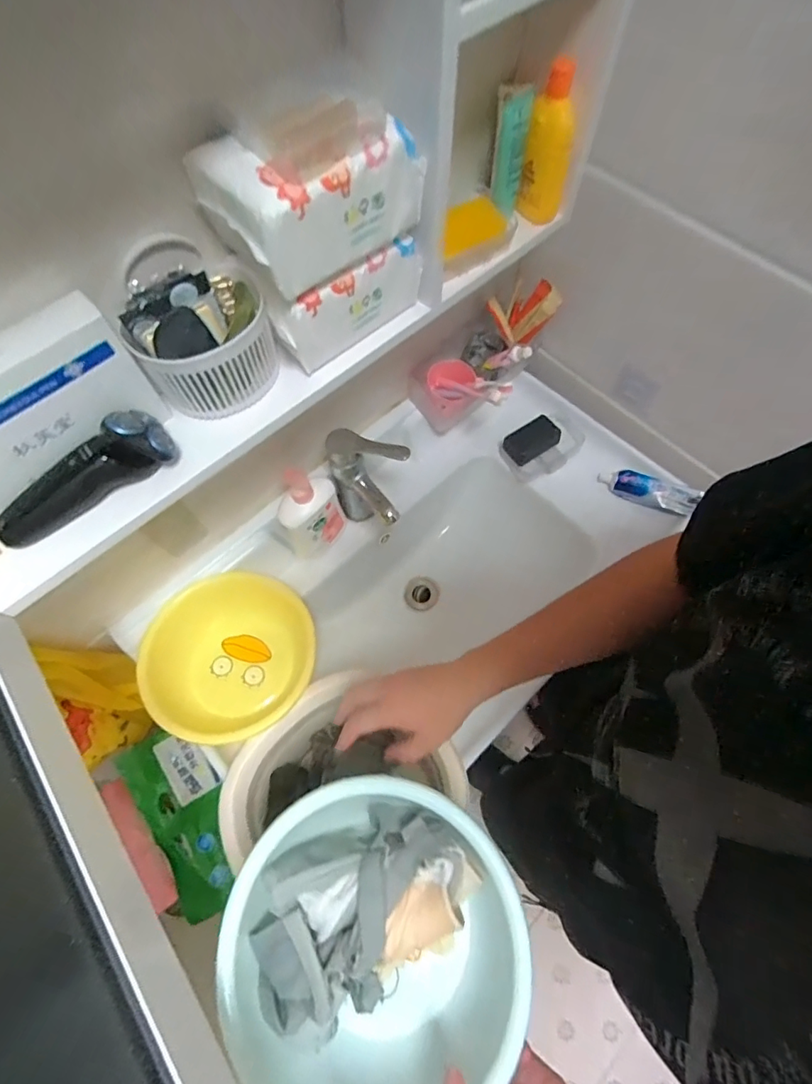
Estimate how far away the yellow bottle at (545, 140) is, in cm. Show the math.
Endpoints: (562, 55), (537, 225)
Actual span ≈ 18.6 cm
Span in pixels = √((562 - 537)² + (225 - 55)²) = 172 px
Focal length ≈ 490 px
Distance from the camera = focal length · actual span / span in pixels = 490 · 18.6 / 172 = 53.0 cm
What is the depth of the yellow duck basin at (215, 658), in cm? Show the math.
Endpoints: (136, 657), (316, 656)
Actual span ≈ 25.7 cm
Span in pixels = √((316 - 136)² + (657 - 656)²) = 180 px
Distance from the camera = focal length · actual span / span in pixels = 490 · 25.7 / 180 = 70.0 cm
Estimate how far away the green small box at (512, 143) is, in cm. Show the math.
Endpoints: (524, 83), (508, 219)
Actual span ≈ 14.7 cm
Span in pixels = √((524 - 508)² + (219 - 83)²) = 137 px
Distance from the camera = focal length · actual span / span in pixels = 490 · 14.7 / 137 = 52.6 cm
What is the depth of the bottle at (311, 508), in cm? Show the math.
Endpoints: (302, 471), (302, 557)
Actual span ≈ 13.0 cm
Span in pixels = 557 - 471 = 86 px
Distance from the camera = focal length · actual span / span in pixels = 490 · 13.0 / 86 = 74.1 cm
